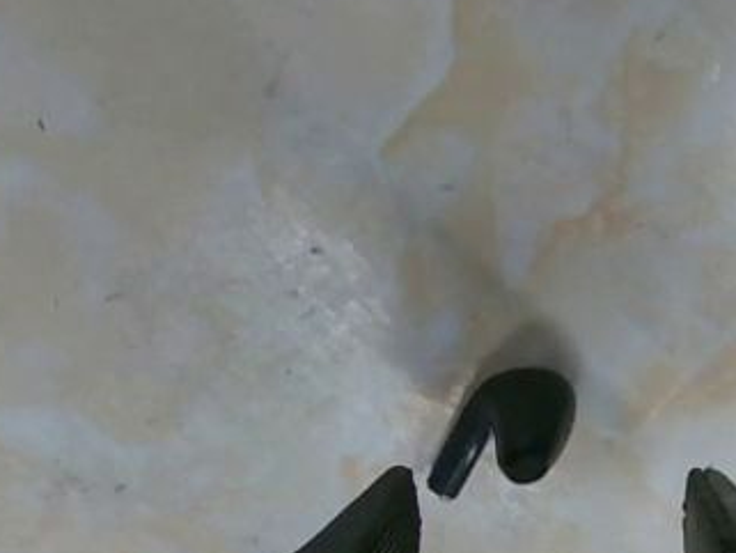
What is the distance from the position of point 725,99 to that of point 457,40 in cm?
3.9

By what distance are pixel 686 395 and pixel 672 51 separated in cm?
5.5

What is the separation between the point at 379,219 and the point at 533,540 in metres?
0.065

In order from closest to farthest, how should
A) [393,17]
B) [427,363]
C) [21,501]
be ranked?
1. [393,17]
2. [427,363]
3. [21,501]

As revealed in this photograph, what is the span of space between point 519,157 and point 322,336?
0.044 meters

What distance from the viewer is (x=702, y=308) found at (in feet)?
0.491

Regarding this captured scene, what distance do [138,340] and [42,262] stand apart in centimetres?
1.8

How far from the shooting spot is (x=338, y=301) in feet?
0.526

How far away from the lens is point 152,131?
0.507ft

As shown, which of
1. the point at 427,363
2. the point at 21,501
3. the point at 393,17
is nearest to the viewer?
the point at 393,17

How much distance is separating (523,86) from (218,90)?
4.4cm

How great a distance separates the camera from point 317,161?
152mm

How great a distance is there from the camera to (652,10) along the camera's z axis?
0.440 feet

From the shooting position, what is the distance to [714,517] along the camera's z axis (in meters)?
0.115

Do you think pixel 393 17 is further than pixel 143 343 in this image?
No

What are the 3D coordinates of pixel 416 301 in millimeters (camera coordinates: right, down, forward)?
(8, 4, 158)

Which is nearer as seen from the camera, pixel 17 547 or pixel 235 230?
pixel 235 230

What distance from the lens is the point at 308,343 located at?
0.164 m

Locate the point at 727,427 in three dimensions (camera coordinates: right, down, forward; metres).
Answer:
(0.060, 0.025, 0.157)

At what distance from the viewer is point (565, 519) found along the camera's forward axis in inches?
6.69

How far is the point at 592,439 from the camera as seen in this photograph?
16.3 cm

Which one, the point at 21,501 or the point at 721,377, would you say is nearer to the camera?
the point at 721,377

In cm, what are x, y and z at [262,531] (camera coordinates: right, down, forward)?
(-1.9, 4.6, 18.1)
